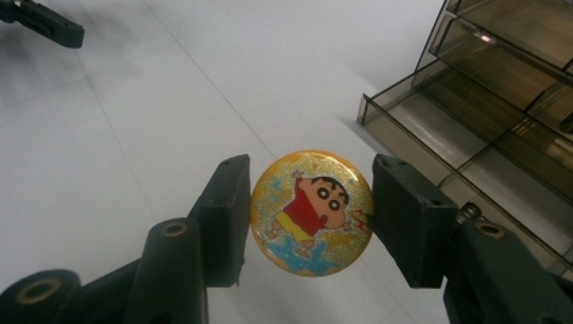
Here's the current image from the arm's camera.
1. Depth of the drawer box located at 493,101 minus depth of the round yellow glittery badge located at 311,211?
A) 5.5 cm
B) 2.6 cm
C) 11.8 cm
C)
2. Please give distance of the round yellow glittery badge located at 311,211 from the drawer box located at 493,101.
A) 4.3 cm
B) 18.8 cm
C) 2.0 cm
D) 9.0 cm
B)
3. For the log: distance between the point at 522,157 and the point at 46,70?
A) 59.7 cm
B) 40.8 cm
B)
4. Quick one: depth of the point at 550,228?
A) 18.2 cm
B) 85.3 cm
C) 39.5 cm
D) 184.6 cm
A)
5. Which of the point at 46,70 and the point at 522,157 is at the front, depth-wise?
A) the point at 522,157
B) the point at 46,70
A)
